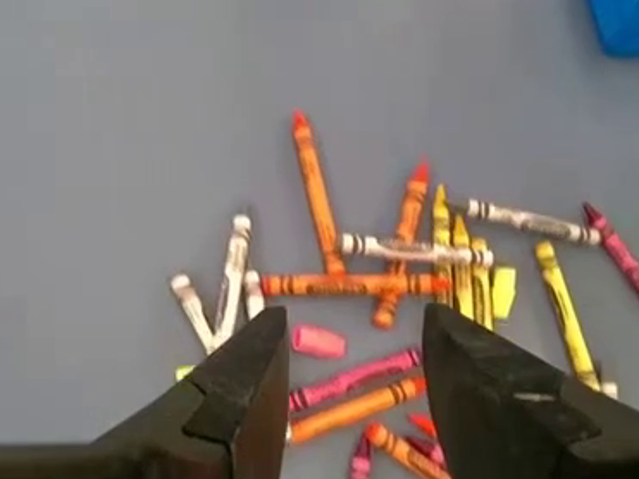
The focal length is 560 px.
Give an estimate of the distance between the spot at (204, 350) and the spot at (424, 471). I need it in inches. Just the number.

5

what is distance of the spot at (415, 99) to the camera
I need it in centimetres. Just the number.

32

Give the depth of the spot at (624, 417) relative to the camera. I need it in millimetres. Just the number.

65

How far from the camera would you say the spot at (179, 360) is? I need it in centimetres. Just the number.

26

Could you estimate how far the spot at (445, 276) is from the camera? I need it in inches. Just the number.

11

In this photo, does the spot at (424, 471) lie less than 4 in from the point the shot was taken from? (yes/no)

no

